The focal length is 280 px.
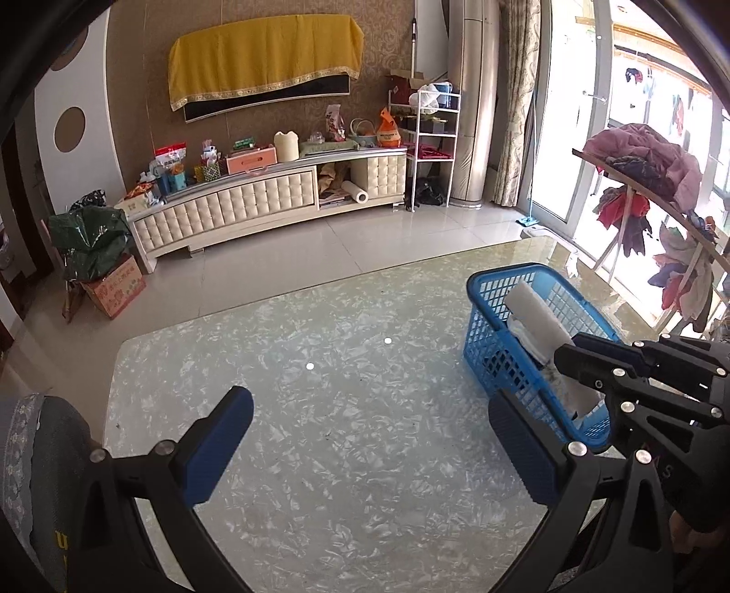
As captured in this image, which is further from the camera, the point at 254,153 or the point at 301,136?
the point at 301,136

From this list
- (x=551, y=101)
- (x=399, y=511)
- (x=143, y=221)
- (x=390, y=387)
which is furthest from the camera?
(x=551, y=101)

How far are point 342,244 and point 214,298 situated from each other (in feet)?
2.285

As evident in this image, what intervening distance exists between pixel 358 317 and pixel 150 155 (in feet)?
5.690

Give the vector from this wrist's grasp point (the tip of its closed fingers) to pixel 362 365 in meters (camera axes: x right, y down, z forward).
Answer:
(-0.009, 0.050, 0.262)

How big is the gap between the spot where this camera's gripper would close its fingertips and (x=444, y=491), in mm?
235

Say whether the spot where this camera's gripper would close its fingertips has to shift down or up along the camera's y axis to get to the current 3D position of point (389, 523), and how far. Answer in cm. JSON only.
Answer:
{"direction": "down", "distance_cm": 20.0}

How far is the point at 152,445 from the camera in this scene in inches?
10.52

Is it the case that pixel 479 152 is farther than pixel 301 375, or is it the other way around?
pixel 479 152

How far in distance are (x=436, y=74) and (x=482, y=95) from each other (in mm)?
389

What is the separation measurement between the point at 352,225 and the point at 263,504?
1.519m

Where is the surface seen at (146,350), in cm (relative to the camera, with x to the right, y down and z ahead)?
(-40.7, 8.1, 38.7)

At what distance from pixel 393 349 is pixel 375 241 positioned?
3.686ft

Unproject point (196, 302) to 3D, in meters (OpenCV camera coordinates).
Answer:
(-0.786, -0.016, 1.103)

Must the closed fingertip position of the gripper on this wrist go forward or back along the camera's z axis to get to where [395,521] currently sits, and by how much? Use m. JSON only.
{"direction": "forward", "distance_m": 0.106}

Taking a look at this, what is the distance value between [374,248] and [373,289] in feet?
3.070

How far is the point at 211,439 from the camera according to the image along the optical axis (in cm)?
6.9

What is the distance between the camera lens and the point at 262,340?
0.420m

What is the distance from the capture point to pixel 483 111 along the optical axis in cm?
140.3

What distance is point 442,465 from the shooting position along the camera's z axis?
28.3 centimetres

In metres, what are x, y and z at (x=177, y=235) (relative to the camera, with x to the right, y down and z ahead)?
(-1.061, -0.394, 1.250)

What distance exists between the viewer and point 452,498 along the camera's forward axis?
0.252 metres

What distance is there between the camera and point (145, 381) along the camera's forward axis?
0.341m

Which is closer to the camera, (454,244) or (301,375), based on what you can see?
(301,375)

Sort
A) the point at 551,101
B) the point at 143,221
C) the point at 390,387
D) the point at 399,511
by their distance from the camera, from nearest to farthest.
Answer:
the point at 399,511, the point at 390,387, the point at 143,221, the point at 551,101

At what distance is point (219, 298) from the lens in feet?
3.694

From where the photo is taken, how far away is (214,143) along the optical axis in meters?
1.280
